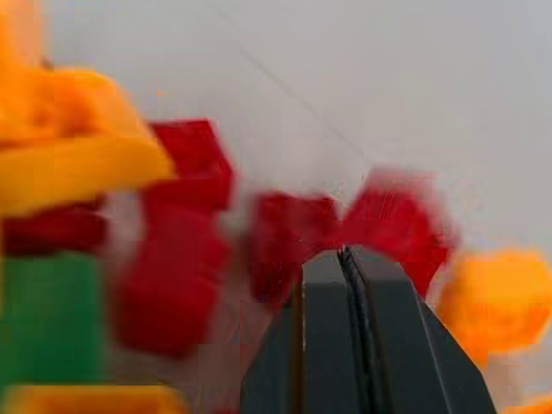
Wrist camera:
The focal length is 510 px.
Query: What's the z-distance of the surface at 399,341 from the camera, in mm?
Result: 63 millimeters
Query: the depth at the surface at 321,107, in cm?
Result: 24.2 centimeters
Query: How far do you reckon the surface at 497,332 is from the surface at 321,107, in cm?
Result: 13.7 centimeters
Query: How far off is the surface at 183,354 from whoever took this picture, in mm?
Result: 141 millimeters
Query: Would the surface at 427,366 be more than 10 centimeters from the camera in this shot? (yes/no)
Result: no
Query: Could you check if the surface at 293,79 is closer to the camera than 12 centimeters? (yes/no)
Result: no
